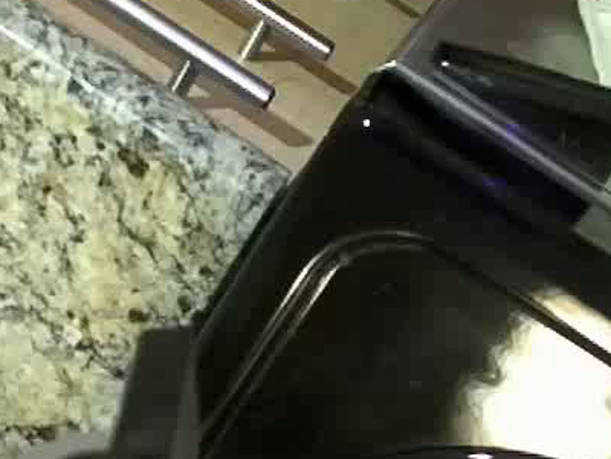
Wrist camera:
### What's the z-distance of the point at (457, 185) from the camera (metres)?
0.321 m

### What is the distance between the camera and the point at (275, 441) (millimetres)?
354 mm

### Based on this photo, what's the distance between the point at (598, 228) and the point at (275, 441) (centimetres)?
11.9 cm

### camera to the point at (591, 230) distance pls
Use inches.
12.7 in

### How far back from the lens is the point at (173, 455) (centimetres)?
12.5 cm

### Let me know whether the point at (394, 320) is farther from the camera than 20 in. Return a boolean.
false

